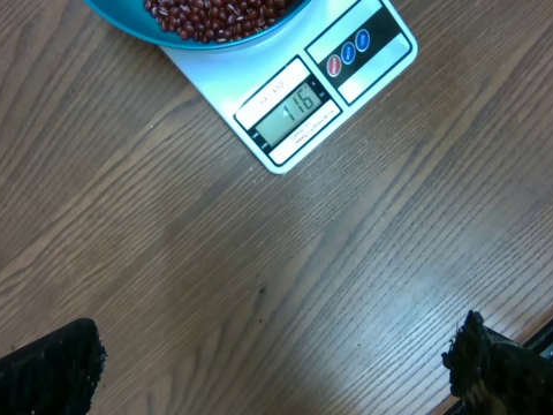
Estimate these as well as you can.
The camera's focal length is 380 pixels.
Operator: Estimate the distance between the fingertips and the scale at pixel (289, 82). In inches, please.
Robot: roughly 9.0 inches
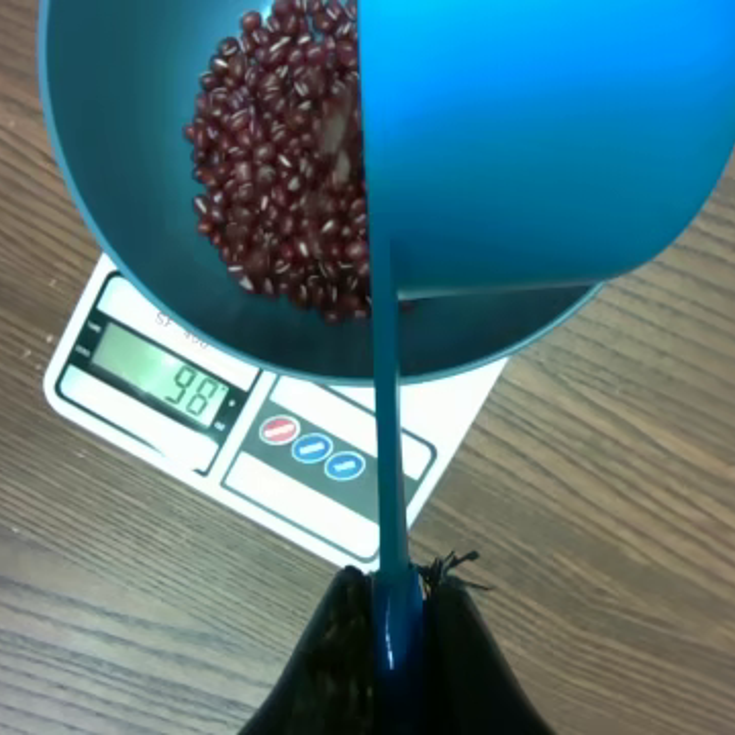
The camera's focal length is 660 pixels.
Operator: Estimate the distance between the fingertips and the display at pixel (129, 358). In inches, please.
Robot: roughly 7.7 inches
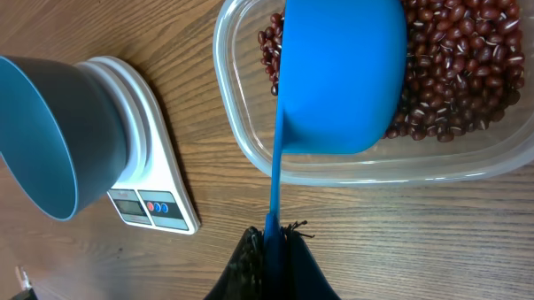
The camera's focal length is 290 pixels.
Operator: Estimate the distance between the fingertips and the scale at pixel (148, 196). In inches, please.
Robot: roughly 11.9 inches
